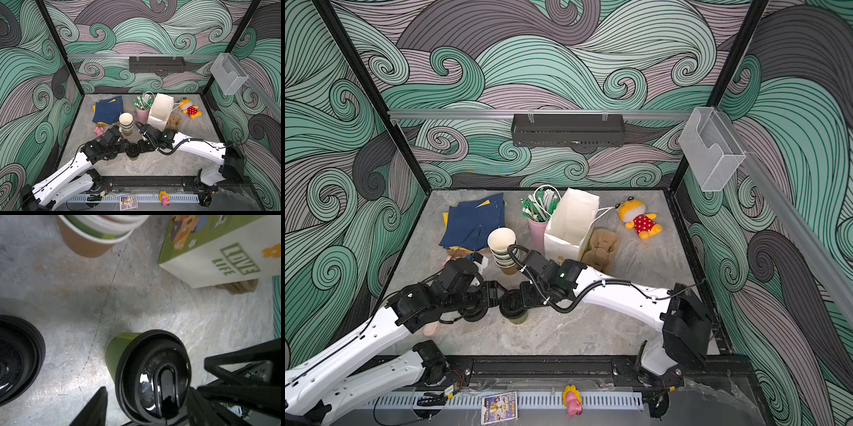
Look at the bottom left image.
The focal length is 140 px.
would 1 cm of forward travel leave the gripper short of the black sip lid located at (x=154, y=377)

yep

